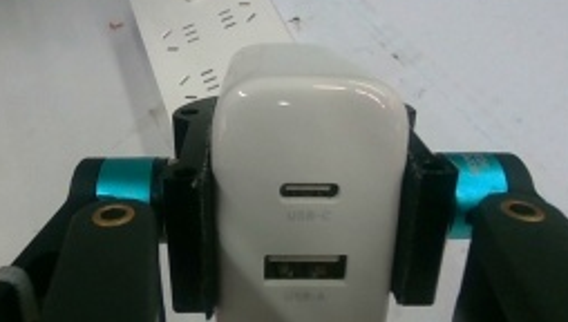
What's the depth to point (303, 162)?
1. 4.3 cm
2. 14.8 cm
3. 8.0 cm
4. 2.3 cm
3
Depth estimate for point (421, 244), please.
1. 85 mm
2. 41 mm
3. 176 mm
1
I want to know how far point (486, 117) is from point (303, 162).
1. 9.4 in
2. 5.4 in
1
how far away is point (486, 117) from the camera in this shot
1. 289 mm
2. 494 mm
1
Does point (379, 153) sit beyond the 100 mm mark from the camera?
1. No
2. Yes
1
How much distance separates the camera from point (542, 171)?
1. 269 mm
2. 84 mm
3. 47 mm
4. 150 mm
1
